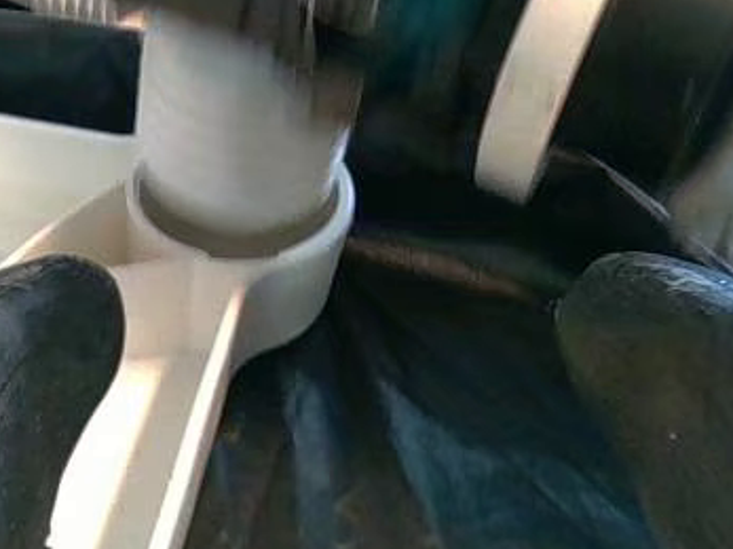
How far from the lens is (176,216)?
18.1 centimetres

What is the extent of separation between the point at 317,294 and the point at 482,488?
0.176ft

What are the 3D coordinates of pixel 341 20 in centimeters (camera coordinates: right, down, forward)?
(-0.4, -3.9, 12.8)

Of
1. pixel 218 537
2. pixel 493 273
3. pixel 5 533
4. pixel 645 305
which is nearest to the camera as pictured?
pixel 5 533

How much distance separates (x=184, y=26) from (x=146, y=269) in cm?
5.4

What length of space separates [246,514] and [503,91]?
0.309 feet

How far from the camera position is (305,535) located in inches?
6.42

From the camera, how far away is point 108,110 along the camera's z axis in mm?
221

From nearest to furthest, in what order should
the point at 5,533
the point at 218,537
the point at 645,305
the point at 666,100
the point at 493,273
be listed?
the point at 5,533
the point at 645,305
the point at 666,100
the point at 218,537
the point at 493,273

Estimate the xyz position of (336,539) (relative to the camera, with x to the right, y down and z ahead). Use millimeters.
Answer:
(-6, 50, 163)

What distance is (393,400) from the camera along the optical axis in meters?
0.186

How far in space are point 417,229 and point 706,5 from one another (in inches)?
4.14

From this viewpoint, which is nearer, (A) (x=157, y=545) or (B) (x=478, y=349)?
(A) (x=157, y=545)

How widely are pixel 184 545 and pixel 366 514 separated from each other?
3.5 centimetres

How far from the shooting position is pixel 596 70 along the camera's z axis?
12.6cm

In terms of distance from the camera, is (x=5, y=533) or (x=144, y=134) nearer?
(x=5, y=533)

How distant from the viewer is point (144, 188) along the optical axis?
0.599 feet

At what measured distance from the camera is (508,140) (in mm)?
126

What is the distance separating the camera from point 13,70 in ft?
0.724

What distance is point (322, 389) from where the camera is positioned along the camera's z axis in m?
0.186

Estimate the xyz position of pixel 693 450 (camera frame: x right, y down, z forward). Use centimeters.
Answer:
(2.9, 1.6, 8.1)

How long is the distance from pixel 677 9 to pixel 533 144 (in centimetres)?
2.8

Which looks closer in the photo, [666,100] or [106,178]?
[666,100]
